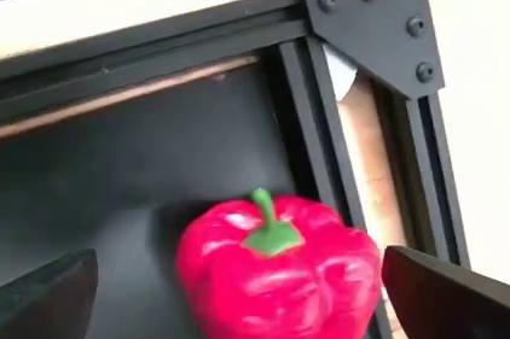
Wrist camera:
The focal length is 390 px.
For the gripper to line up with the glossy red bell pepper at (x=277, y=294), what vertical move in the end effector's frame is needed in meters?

Just 0.019 m down.

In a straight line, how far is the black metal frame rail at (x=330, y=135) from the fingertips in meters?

About 0.096 m straight-line.

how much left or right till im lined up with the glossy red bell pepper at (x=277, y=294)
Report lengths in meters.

Roughly 0.011 m right for the glossy red bell pepper at (x=277, y=294).

